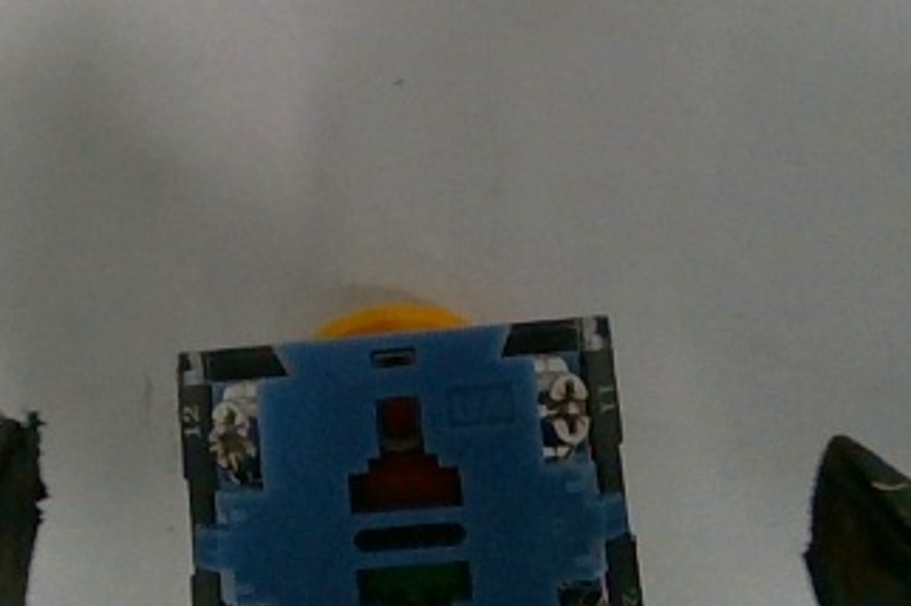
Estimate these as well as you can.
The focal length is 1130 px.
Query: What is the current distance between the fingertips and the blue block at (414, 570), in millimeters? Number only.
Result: 19
